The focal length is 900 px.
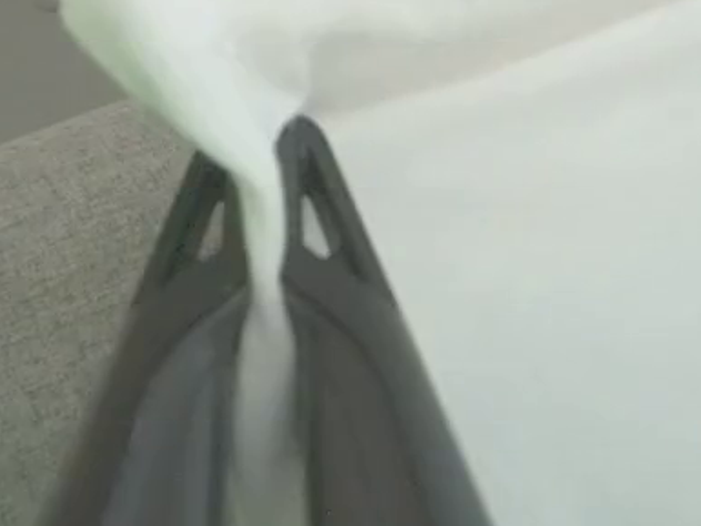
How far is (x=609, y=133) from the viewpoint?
0.581 ft

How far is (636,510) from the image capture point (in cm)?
15.2

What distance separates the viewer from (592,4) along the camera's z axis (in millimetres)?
181

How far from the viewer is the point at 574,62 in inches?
7.12

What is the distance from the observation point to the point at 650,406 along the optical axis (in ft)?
0.518

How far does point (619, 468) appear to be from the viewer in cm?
15.4

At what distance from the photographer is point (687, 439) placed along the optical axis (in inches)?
6.17

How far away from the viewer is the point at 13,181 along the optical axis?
0.167m
